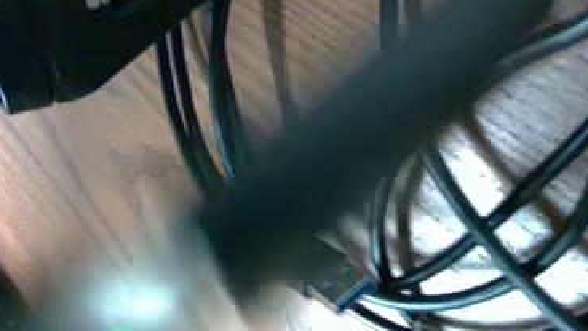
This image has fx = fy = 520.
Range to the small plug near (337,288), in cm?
From the lens, the small plug near (337,288) is about 16 cm away.
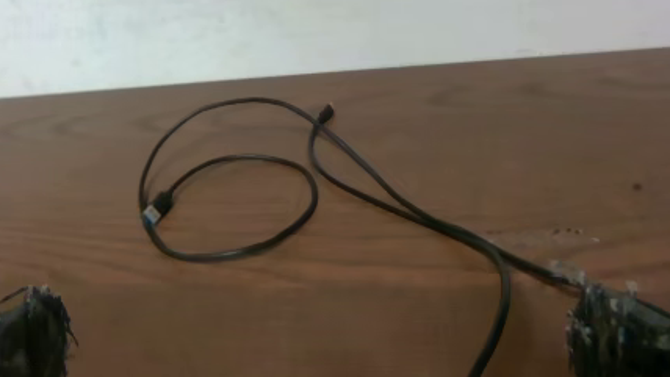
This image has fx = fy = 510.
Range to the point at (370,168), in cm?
From the lens, the point at (370,168) is about 43 cm away.
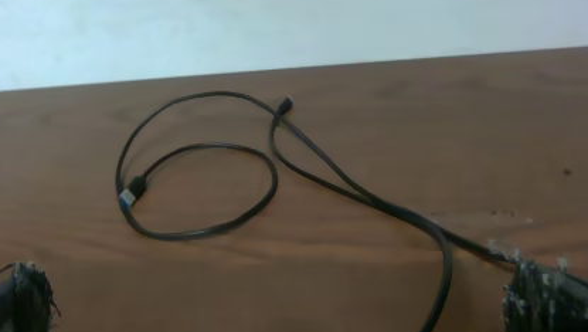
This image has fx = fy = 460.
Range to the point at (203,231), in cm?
From the lens, the point at (203,231) is about 36 cm away.
